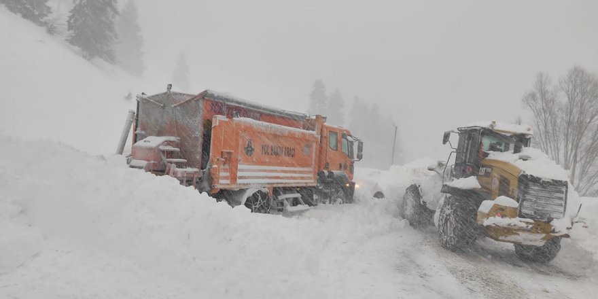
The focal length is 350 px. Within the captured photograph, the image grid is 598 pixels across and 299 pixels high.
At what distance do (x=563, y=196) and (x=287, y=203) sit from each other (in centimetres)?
639

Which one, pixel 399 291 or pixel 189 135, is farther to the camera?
pixel 189 135

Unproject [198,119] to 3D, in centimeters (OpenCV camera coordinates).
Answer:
(-240, -72, 836)

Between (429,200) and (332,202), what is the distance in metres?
3.24

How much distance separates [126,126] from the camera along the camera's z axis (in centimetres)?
966

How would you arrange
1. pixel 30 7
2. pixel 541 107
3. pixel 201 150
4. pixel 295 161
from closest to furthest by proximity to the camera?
1. pixel 201 150
2. pixel 295 161
3. pixel 541 107
4. pixel 30 7

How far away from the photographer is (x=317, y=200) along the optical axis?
11445 millimetres

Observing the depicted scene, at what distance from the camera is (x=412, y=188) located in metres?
10.6

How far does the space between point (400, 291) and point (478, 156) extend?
5148mm

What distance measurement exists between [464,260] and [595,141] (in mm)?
18987

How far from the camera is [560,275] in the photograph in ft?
22.6

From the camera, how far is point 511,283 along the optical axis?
603cm

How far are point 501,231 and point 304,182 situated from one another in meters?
5.48

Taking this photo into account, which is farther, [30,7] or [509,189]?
[30,7]

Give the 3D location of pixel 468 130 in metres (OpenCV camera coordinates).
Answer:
(4.40, -0.48, 9.07)

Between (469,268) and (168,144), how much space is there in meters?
7.12

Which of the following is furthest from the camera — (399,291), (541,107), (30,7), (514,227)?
(30,7)

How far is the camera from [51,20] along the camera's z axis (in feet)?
122

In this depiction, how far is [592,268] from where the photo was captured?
744cm

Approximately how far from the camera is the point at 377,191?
15.2m

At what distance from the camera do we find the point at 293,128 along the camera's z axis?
1029 cm

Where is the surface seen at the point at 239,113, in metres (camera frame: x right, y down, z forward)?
(-1.57, -0.94, 9.23)

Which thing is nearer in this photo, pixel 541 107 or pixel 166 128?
pixel 166 128
